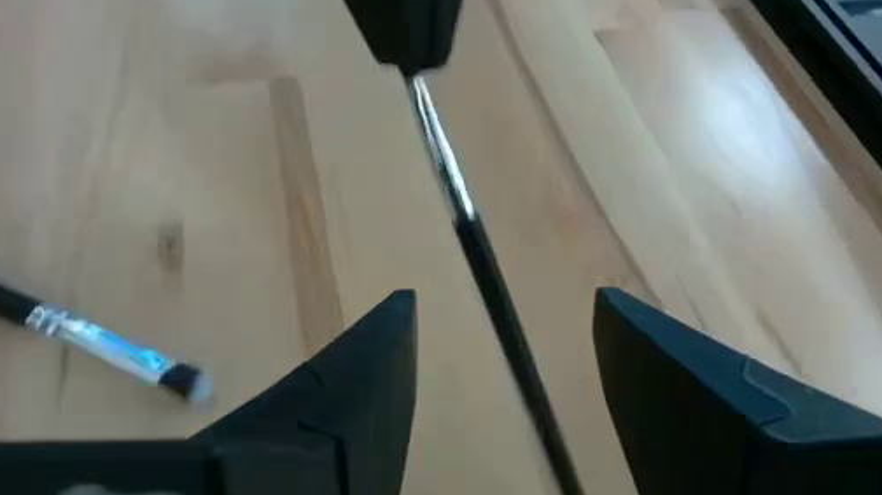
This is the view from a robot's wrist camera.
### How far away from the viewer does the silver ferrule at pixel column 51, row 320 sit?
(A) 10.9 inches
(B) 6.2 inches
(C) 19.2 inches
(B)

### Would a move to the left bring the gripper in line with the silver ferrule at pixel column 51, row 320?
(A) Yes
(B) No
(A)

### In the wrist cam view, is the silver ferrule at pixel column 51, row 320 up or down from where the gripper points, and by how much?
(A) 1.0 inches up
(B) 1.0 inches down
(B)

